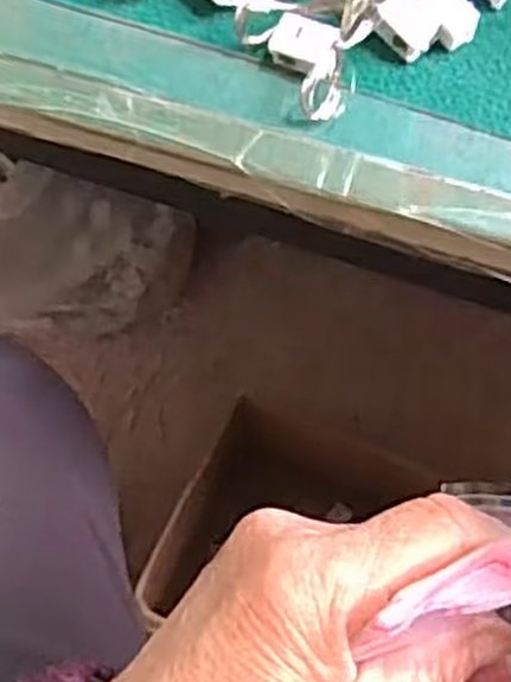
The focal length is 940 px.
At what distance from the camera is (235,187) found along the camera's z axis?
1.309 feet

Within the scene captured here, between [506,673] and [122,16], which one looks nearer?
[506,673]

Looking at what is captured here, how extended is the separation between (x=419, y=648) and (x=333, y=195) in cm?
20.3

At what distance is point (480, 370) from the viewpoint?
93.6cm

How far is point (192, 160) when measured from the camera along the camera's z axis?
0.399 meters

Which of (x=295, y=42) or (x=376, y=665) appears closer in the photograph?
(x=376, y=665)

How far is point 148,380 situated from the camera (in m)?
0.964

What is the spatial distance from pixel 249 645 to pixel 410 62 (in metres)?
0.281

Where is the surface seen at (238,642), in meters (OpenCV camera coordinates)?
(-0.004, 0.070, 0.220)

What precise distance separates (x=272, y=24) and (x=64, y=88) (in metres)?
0.094

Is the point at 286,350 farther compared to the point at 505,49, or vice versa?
the point at 286,350

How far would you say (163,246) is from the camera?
892 mm

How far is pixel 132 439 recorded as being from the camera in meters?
0.945

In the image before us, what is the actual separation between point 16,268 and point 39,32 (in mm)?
525

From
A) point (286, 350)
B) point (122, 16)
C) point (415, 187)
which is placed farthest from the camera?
point (286, 350)

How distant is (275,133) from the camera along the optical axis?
0.395m

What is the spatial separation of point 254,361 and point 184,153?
0.588 metres

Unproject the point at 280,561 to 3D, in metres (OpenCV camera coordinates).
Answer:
(0.006, 0.052, 0.221)

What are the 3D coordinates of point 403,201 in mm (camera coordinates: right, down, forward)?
(61, -57, 381)

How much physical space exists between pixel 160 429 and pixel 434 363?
286 mm

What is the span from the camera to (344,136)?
0.395 meters

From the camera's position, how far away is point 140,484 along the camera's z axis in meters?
0.937

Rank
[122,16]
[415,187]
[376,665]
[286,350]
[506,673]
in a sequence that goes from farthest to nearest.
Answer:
[286,350] → [122,16] → [415,187] → [506,673] → [376,665]
